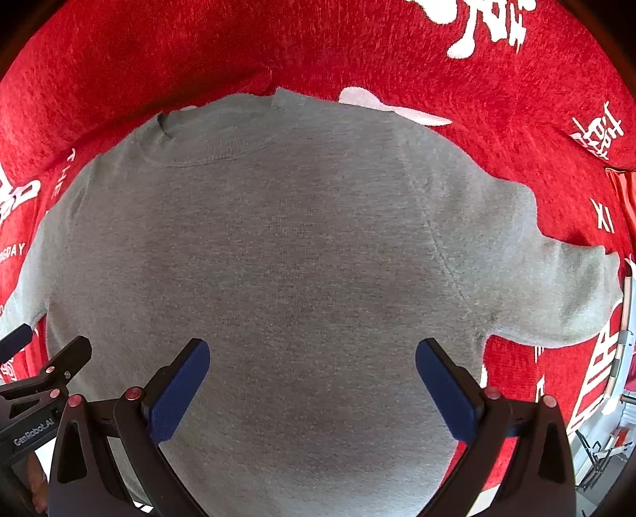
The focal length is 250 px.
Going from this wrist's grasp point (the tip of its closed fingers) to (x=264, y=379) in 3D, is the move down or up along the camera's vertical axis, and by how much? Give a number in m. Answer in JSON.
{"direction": "down", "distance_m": 0.047}

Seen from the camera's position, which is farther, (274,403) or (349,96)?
(349,96)

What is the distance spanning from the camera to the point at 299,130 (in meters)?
0.218

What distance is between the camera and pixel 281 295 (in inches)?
7.30

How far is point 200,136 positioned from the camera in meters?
0.223

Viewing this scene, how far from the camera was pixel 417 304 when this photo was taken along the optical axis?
179 millimetres

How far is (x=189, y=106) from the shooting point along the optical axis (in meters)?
0.250

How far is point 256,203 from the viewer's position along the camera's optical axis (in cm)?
20.1

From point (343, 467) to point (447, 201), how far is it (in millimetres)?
252

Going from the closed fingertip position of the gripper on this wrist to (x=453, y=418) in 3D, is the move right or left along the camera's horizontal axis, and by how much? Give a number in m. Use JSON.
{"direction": "right", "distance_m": 0.051}

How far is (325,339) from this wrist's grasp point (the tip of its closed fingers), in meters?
0.051

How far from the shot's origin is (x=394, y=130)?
212mm

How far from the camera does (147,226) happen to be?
0.201 m

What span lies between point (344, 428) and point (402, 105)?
14.08 inches

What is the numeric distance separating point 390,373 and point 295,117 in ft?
0.844

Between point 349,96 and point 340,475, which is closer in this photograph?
point 340,475

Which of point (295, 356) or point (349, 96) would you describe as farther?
point (349, 96)

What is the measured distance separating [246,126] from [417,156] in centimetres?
17.9

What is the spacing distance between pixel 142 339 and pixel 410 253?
247 millimetres

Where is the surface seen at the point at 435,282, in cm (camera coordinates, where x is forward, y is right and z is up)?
(18.1, 9.7, -0.9)

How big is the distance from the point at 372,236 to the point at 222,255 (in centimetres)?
12.3

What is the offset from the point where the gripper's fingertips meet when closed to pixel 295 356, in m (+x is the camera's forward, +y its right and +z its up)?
(0.048, -0.015, -0.027)

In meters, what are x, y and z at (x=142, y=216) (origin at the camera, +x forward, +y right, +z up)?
(0.203, -0.176, 0.056)

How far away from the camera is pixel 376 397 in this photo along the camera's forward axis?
17.0 cm

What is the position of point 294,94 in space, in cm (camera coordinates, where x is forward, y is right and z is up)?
(22.7, -2.3, 20.0)
